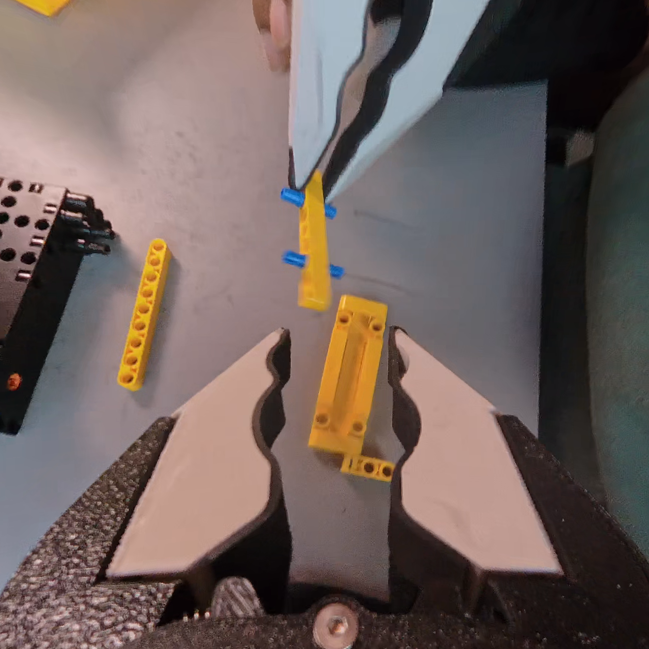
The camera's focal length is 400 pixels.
How far is the spot at column 239, row 85 from where the picture was taken?
25.0 centimeters.
Which one's further back, the spot at column 92, row 229 or the spot at column 80, row 471?
The spot at column 92, row 229.
Need depth of the short yellow beam near column 368, row 467 from the camera.
16.6 centimeters.
What is the direct line distance between the short yellow beam near column 368, row 467 and the spot at column 194, row 56?
25.0 centimeters.
depth check: the spot at column 590, row 538 vs the spot at column 210, row 330, which is farther
The spot at column 210, row 330.
Give me the depth of the spot at column 194, row 56.
25.6 centimeters.
